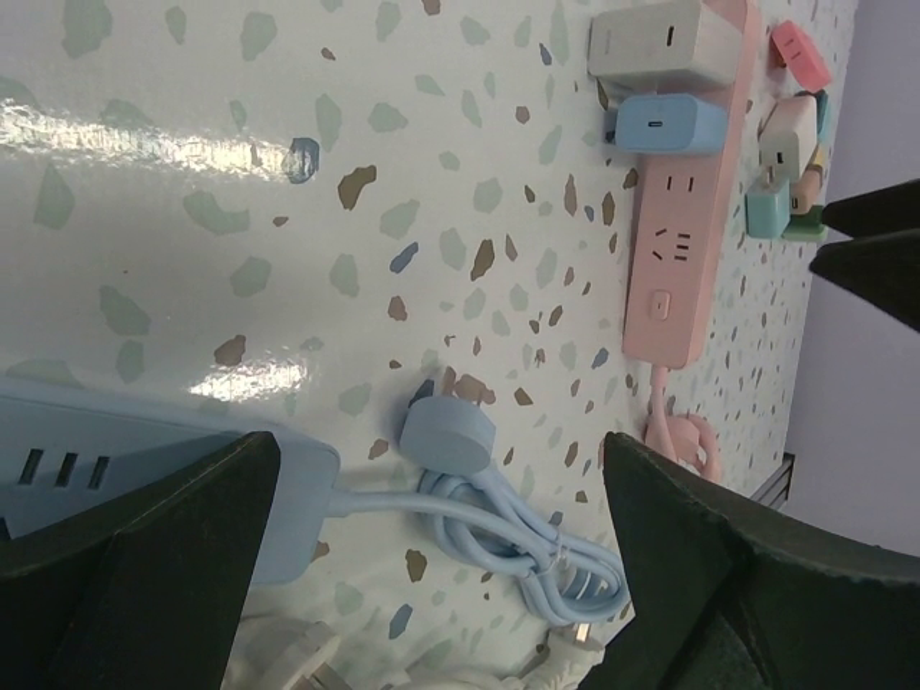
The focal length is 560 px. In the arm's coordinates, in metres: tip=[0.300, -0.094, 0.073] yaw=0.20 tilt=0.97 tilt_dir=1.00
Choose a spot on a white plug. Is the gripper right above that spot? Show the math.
White plug: pixel (666, 46)
Where the gripper would land: (307, 392)
Gap right in the image ≈ 0.169 m
Gap up in the image ≈ 0.139 m
Image right, in the arm's axes = (cos(yaw), sin(yaw)) = (cos(0.20), sin(0.20)) = (0.980, 0.199)
Image up, in the arm's axes = (-sin(yaw), cos(yaw)) = (-0.199, 0.980)
Move = gap right × image right + gap up × image up = 0.169 × (0.980, 0.199) + 0.139 × (-0.199, 0.980) = (0.138, 0.170) m
New position = tip + move = (0.300, -0.094) + (0.138, 0.170) = (0.438, 0.076) m
Length of the move = √(0.138² + 0.170²) = 0.219 m
Lined up (within 0.02 m)? 0.219 ≥ 0.02, so no
